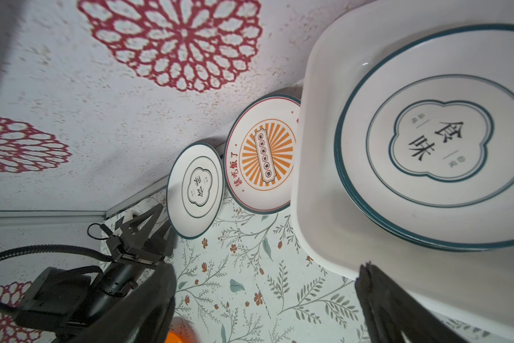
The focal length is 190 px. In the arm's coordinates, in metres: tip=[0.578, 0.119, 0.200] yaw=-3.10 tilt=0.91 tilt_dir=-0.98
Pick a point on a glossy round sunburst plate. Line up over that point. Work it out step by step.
Glossy round sunburst plate: at (258, 168)
Spot straight below the gripper: (335, 249)
Gap right in the image: about -0.130 m
Gap up in the image: about 0.107 m
Image right, in the arm's axes = (cos(yaw), sin(yaw)) = (cos(-3.10), sin(-3.10)) = (-0.999, -0.042)
Image up, in the arm's axes = (-sin(yaw), cos(yaw)) = (0.042, -0.999)
Move = gap right * image right + gap up * image up = -0.130 * (-0.999, -0.042) + 0.107 * (0.042, -0.999) = (0.134, -0.101) m
New position = tip + move = (0.578, 0.119) + (0.134, -0.101) = (0.712, 0.018) m
Length of the move = sqrt(0.134^2 + (-0.101)^2) = 0.168 m
Lined up before moving (within 0.02 m)? 0.168 >= 0.02, so no
